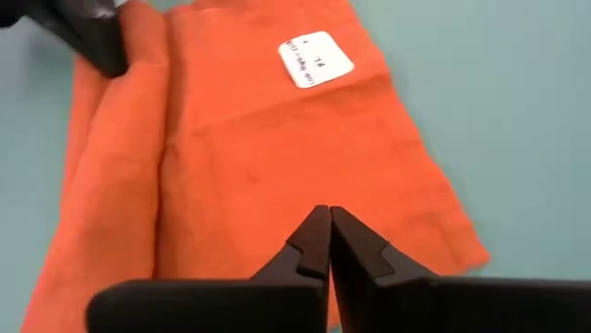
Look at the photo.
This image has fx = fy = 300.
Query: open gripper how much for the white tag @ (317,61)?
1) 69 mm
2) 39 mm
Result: 2) 39 mm
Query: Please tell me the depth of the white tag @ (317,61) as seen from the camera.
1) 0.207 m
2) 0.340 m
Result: 1) 0.207 m
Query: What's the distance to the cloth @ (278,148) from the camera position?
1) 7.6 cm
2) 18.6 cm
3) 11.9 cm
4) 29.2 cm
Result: 2) 18.6 cm
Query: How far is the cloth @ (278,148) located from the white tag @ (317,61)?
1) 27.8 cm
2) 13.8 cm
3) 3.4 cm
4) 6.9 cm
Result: 4) 6.9 cm
